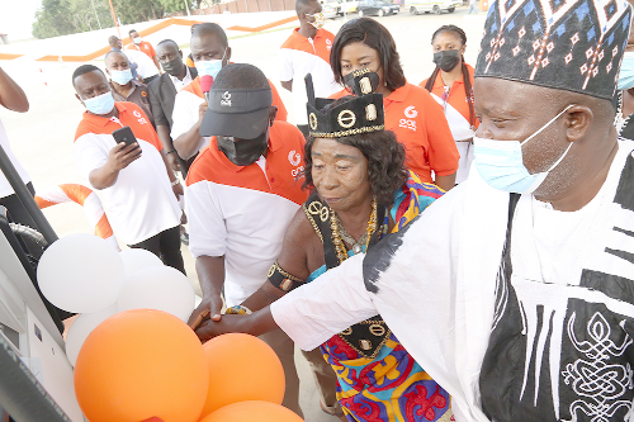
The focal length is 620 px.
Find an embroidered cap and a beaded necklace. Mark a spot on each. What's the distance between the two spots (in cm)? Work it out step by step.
Embroidered cap: pixel (346, 110), depth ≈ 151.8 cm
Beaded necklace: pixel (349, 238), depth ≈ 159.4 cm
Gap in the image plane ≈ 31.7 cm
Depth gap = 159.4 − 151.8 = 7.6 cm
Distance = √(gap in the image plane² + depth gap²) = √(31.7² + 7.6²) = 32.6 cm
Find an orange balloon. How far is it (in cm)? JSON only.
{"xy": [141, 370], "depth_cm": 109.2}
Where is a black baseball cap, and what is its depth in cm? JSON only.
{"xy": [237, 113], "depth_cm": 178.2}
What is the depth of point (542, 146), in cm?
109.6
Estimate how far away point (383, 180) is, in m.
1.564
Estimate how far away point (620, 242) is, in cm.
111.8
